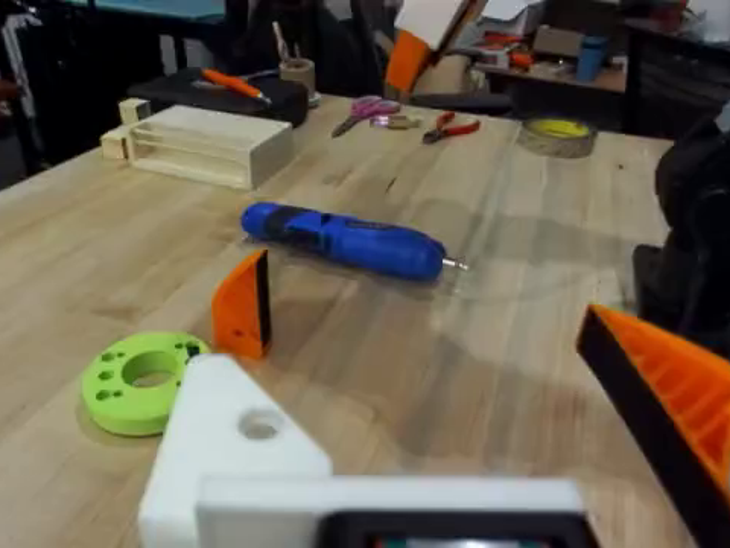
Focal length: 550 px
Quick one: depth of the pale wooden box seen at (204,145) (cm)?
approx. 68.3 cm
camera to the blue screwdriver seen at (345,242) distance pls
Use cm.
approx. 51.0 cm
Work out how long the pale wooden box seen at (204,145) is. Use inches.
approx. 8.3 in
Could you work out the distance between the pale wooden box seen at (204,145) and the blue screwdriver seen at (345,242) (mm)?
approx. 276 mm
